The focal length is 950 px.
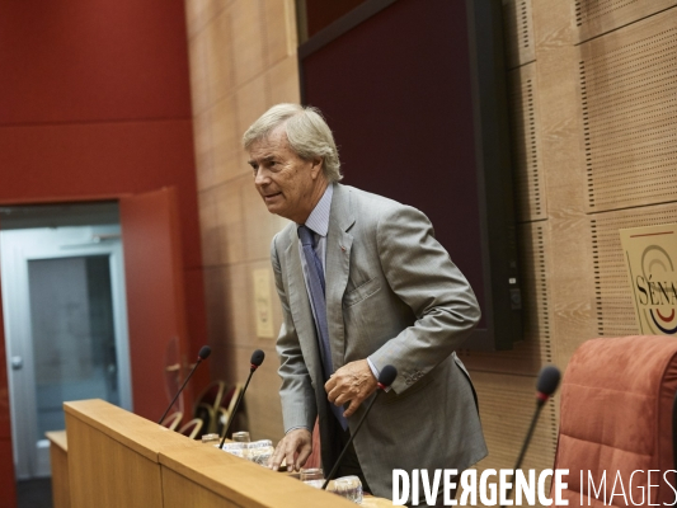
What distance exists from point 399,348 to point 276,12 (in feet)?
12.2

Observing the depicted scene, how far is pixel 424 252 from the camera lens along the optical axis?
2199mm

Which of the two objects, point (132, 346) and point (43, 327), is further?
point (43, 327)

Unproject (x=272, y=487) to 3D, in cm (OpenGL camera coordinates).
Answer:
(-11, -38, -155)

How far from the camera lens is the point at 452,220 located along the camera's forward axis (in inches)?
135

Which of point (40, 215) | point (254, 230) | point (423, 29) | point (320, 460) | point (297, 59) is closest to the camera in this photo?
point (320, 460)

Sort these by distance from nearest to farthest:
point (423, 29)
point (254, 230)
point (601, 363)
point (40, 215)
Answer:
point (601, 363) < point (423, 29) < point (254, 230) < point (40, 215)

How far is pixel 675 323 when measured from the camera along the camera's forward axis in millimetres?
2559

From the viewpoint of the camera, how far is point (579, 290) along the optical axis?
2.99m

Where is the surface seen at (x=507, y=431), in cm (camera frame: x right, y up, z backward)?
(61, -64, -342)

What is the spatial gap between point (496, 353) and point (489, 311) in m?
0.31

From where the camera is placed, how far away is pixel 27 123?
6.66 m

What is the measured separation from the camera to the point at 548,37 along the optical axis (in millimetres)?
3086

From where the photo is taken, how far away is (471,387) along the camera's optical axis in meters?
2.35

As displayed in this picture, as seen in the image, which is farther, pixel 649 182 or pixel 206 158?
pixel 206 158

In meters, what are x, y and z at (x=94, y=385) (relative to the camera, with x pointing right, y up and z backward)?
(-2.17, -1.17, -8.44)

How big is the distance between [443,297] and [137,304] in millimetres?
4728

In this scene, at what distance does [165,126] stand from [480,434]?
5.12 meters

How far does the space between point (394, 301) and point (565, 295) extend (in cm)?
97

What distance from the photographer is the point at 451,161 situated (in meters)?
3.42

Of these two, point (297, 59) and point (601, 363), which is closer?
point (601, 363)

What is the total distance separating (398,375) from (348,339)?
21 centimetres

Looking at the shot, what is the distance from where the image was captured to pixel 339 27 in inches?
168
